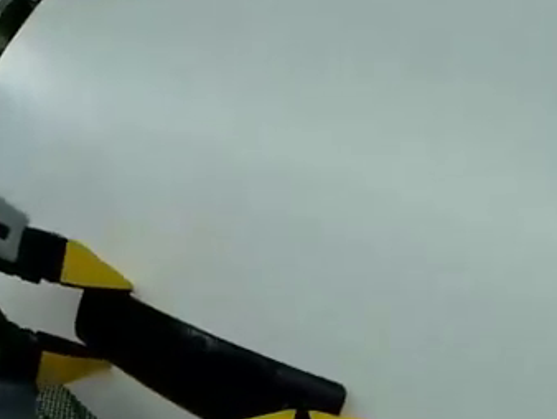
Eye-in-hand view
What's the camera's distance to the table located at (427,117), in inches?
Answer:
6.0
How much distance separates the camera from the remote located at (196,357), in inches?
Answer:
5.6
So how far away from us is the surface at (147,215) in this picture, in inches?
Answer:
7.5
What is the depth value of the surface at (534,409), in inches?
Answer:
3.8
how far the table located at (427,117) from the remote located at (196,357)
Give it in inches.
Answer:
6.1
